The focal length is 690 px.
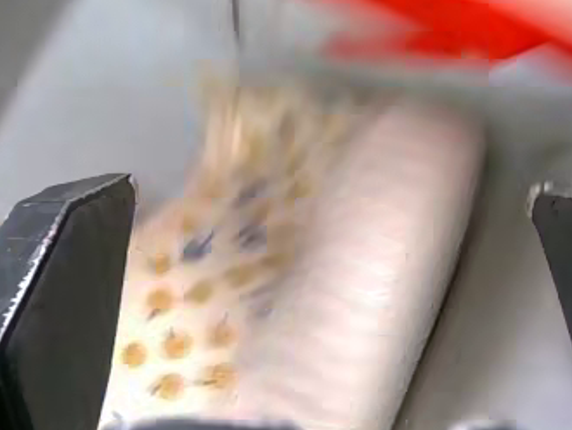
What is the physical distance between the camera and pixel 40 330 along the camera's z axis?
0.065m

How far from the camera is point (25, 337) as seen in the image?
2.43 inches

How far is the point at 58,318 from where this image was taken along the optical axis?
69 millimetres

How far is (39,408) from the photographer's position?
6.4 centimetres

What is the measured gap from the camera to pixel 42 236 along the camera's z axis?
7.0cm

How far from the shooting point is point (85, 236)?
0.253 feet

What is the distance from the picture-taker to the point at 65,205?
7.6 centimetres
